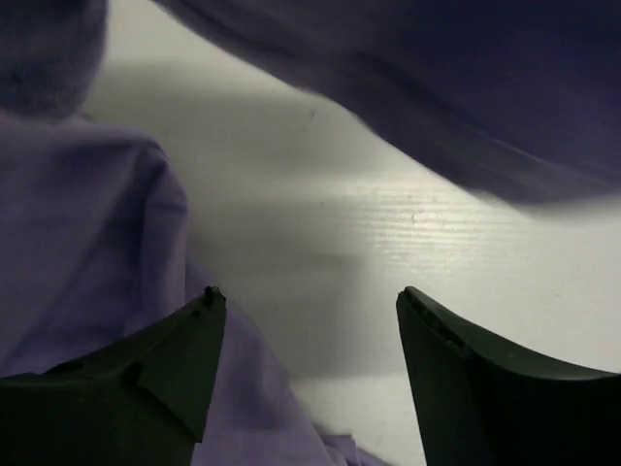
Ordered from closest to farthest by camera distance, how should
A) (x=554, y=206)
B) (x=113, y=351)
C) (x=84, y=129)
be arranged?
(x=113, y=351), (x=84, y=129), (x=554, y=206)

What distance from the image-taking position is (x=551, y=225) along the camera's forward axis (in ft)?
0.653

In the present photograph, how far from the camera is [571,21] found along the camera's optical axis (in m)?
0.190

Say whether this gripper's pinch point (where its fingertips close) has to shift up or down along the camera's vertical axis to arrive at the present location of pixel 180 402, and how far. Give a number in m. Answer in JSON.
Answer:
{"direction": "down", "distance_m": 0.020}

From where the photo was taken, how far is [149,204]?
183mm

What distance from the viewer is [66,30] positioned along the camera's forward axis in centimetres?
17.6

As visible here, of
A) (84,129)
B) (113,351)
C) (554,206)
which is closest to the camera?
(113,351)

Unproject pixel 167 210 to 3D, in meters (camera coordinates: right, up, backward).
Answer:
(-0.071, 0.012, -0.183)

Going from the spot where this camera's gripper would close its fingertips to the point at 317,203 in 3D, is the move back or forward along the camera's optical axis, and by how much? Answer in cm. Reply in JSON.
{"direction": "forward", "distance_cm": 4.4}

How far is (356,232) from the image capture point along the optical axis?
195mm

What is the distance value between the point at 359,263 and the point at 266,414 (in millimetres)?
90

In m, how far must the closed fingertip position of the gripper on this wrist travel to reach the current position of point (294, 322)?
0.055

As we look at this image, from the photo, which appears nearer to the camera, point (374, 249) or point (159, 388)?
point (159, 388)

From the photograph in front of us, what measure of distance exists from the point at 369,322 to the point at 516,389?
13.9cm

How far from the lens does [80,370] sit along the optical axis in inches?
2.84

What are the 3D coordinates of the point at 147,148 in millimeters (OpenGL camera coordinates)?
(-80, 42, -181)

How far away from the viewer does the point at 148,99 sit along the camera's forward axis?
18.5 cm

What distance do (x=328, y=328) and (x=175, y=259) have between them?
3.33 inches

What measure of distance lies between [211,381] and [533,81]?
0.204m

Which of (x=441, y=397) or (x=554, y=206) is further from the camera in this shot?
(x=554, y=206)

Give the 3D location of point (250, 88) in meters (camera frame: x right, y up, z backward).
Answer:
(-0.032, 0.072, -0.187)

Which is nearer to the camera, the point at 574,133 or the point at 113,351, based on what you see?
the point at 113,351

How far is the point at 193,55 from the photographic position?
18.4 centimetres

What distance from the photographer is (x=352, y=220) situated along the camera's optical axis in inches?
7.66

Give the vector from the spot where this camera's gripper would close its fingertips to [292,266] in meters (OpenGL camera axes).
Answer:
(-0.010, 0.008, -0.047)

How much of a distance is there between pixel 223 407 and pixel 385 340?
89 mm

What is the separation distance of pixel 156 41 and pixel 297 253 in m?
0.124
